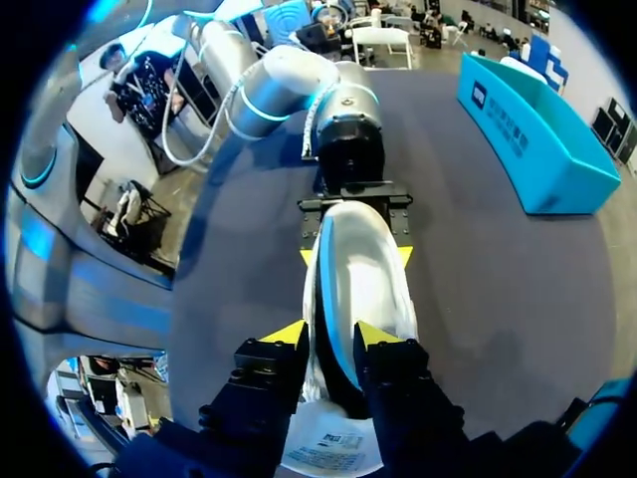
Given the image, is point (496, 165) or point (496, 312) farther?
point (496, 165)

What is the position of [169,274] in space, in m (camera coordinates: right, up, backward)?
(-0.986, -0.178, -0.981)

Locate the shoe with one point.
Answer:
(353, 250)

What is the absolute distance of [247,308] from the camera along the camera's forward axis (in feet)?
0.890

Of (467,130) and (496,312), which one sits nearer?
(496,312)

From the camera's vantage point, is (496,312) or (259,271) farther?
(259,271)

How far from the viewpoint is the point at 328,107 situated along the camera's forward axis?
0.241 meters

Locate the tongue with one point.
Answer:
[333, 399]

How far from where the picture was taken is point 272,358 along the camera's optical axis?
0.077 m

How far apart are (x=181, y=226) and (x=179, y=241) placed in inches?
6.26

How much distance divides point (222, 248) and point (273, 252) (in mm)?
103

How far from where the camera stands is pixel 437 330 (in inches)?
8.33

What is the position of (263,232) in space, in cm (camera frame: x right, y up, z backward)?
(-10.8, 2.0, -31.6)

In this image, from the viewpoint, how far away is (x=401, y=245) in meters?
0.211

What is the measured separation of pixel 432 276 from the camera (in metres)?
0.238

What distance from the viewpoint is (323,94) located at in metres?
0.241

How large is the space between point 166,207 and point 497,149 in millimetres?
2563

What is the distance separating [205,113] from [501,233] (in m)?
3.199

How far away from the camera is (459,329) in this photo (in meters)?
0.205
